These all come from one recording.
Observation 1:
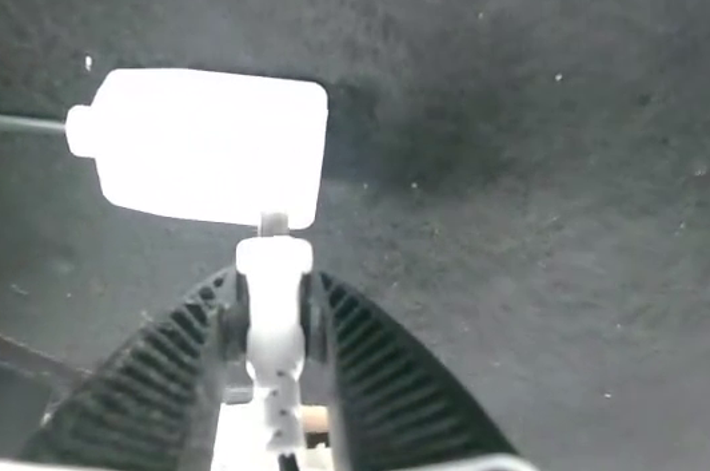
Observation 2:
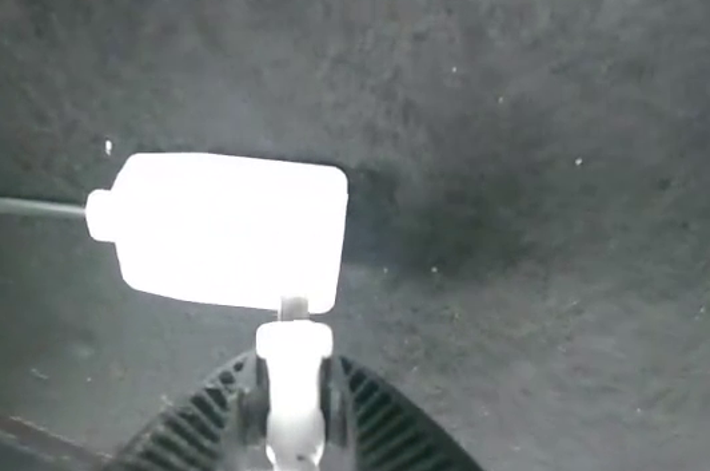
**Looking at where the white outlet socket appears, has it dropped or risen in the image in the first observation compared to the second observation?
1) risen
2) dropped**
1

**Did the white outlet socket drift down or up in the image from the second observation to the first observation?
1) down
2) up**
2

